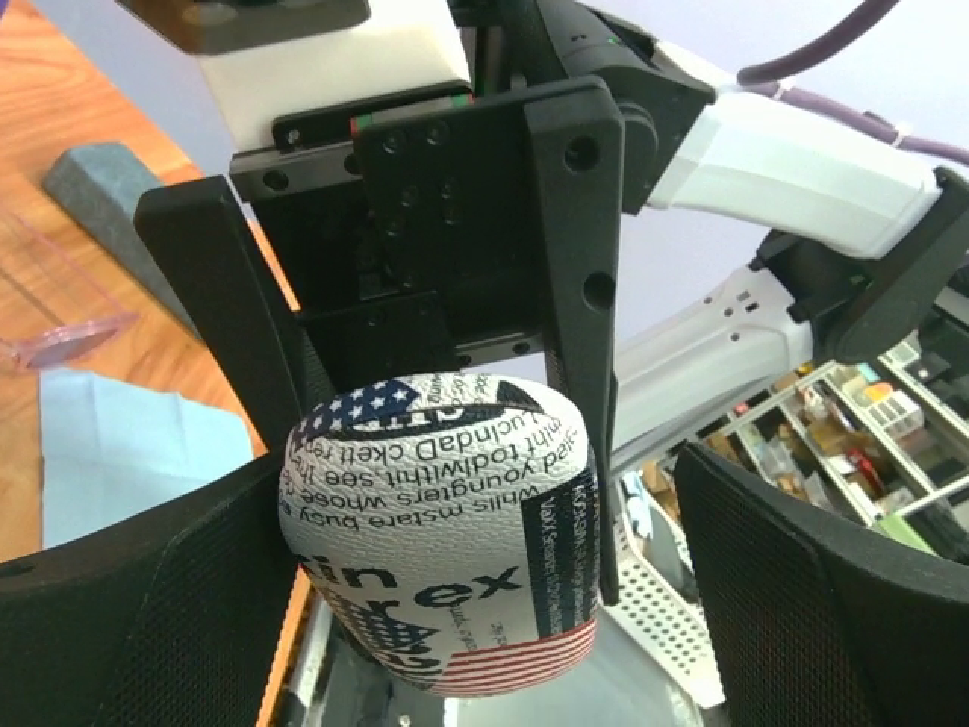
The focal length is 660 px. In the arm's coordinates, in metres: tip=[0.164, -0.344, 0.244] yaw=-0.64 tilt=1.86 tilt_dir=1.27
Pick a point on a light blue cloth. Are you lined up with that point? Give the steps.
Light blue cloth: at (138, 446)
Spot straight below the gripper: below the picture
Error right in the picture ≈ -0.051 m
Error up in the picture ≈ 0.190 m
Picture right, in the arm's axes = (cos(yaw), sin(yaw)) = (cos(-0.64), sin(-0.64)) = (0.802, -0.597)
Picture up, in the arm's axes = (-sin(yaw), cos(yaw)) = (0.597, 0.802)
Move = error right × picture right + error up × picture up = -0.051 × (0.802, -0.597) + 0.190 × (0.597, 0.802) = (0.073, 0.183) m
Goal = tip + move = (0.164, -0.344) + (0.073, 0.183) = (0.237, -0.161) m
Length of the move = √(0.073² + 0.183²) = 0.197 m
Lined up (within 0.02 m)? 0.197 ≥ 0.02, so no
